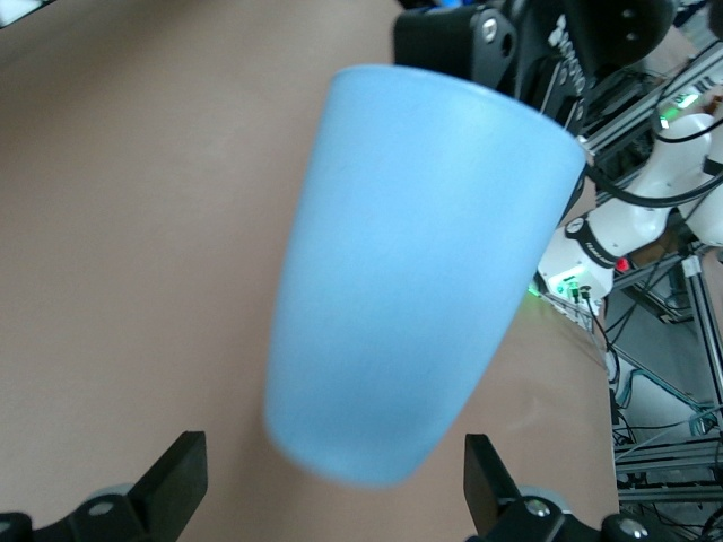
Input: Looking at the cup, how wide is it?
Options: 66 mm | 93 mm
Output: 93 mm
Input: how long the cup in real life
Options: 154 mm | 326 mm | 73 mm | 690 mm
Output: 154 mm
